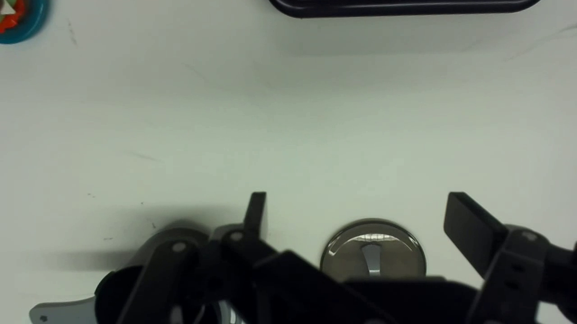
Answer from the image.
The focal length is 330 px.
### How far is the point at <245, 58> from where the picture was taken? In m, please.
0.320 m

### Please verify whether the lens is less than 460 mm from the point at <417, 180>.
yes

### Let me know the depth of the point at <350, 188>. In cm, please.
34.5 cm

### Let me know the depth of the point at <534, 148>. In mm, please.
324 mm

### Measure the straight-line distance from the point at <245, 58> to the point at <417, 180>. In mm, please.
211 mm

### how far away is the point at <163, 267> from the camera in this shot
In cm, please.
9.9 cm

